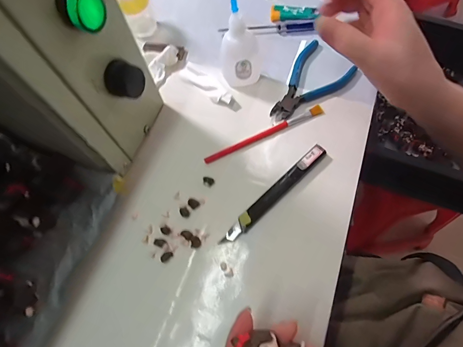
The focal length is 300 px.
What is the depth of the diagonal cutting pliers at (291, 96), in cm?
35.0
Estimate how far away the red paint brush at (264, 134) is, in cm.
33.1
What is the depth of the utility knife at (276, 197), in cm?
30.2
